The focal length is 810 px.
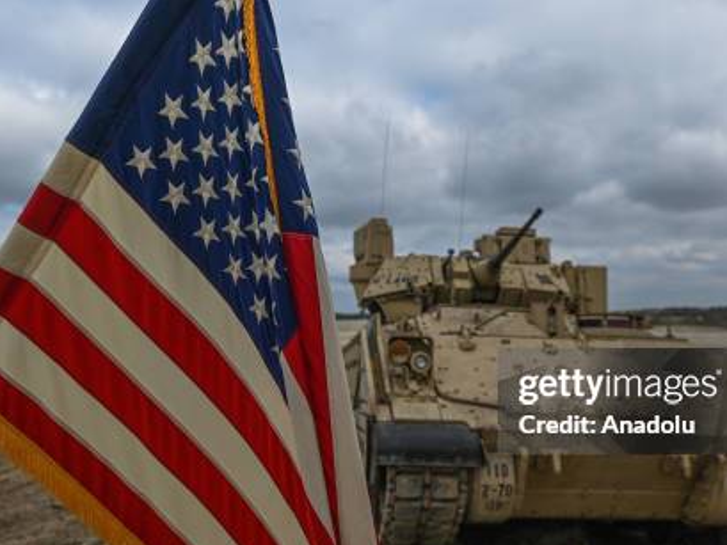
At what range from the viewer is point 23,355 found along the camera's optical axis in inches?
84.3

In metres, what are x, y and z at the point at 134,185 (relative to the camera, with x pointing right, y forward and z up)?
(-0.64, 2.28, 0.24)

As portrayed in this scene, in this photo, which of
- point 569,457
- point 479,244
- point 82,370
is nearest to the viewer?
point 82,370

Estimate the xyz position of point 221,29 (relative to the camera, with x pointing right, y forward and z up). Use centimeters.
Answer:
(-42, 245, 73)

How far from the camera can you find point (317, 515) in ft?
8.74

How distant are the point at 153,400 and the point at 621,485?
4.97 m

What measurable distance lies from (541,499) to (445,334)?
1742mm

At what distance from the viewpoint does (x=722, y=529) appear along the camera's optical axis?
6990 mm

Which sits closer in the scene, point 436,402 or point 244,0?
point 244,0

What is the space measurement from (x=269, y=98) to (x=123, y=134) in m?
0.61

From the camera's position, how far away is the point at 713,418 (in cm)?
641

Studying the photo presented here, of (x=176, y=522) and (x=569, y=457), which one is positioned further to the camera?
(x=569, y=457)

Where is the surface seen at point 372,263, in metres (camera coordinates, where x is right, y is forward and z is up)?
(0.13, 11.49, 0.13)

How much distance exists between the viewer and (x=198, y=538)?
7.60 feet

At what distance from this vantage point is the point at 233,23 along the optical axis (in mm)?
2493

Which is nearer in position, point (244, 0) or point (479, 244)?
point (244, 0)

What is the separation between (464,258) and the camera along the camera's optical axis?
389 inches

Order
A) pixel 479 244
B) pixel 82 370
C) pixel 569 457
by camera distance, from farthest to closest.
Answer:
pixel 479 244 → pixel 569 457 → pixel 82 370

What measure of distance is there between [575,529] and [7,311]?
21.8 feet

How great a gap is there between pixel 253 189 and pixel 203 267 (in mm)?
301

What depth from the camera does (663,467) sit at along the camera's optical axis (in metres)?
6.21

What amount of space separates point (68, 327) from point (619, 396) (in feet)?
17.5

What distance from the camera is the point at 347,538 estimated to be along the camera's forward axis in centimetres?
270
